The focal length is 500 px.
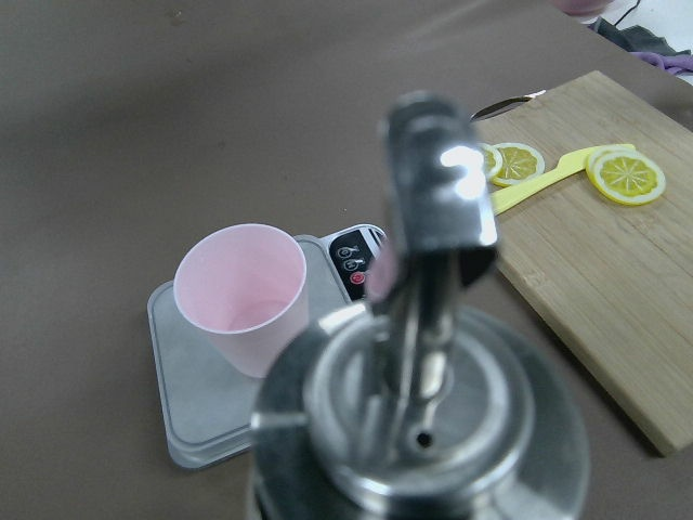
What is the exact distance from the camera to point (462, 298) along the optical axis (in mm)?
402

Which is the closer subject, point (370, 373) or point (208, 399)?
point (370, 373)

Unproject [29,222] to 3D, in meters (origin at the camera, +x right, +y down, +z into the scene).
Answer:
(-0.328, -0.037, 0.516)

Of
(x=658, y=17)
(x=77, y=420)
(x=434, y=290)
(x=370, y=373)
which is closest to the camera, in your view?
(x=434, y=290)

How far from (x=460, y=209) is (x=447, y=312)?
23mm

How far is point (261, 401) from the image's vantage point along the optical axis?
14.2 centimetres

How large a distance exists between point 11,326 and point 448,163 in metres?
0.468

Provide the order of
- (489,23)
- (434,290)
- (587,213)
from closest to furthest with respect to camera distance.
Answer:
1. (434,290)
2. (587,213)
3. (489,23)

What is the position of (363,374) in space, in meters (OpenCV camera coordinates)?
(0.004, 0.031, 0.134)

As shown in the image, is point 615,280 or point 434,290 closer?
point 434,290

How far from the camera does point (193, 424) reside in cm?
32.3

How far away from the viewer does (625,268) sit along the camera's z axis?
38.4cm

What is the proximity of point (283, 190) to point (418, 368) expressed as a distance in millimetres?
404

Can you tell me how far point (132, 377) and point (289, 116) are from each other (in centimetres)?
33.3

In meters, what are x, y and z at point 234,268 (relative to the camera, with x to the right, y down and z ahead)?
(-0.074, 0.006, 0.326)

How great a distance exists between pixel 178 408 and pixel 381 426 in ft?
0.810

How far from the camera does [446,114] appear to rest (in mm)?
108

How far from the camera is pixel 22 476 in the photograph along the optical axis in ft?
1.158

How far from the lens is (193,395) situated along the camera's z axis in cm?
33.5

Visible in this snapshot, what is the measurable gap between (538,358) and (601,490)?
0.710 ft

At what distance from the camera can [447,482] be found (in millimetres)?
115

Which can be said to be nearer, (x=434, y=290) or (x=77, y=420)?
(x=434, y=290)

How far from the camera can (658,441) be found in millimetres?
313
